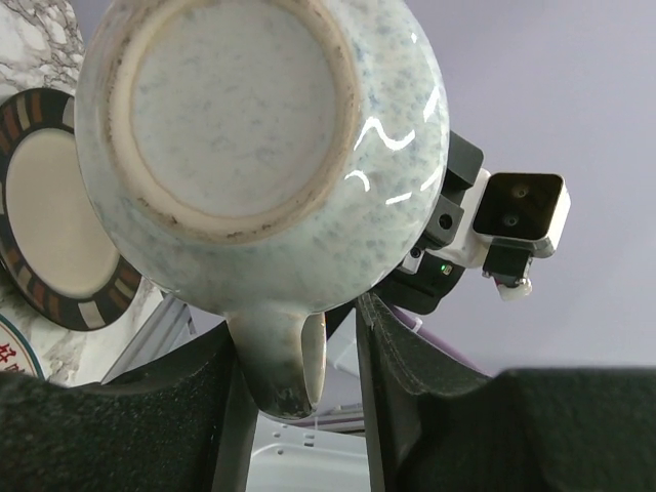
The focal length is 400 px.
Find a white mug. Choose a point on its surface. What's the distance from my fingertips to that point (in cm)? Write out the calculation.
Where the fingertips would meet: pixel (312, 301), depth ≈ 14.9 cm
White mug: pixel (262, 138), depth ≈ 7.7 cm
Forward = object depth - fingertip depth = 7.7 - 14.9 = -7.2 cm
Right of the fingertips ≈ -0.6 cm
Down from the fingertips ≈ -4.0 cm
Straight-line distance = √(forward² + right² + down²) = √((-7.2)² + (-0.6)² + (-4.0)²) = 8.3 cm
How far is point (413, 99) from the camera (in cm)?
8.2
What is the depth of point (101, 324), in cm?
38.8
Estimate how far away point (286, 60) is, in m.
0.076
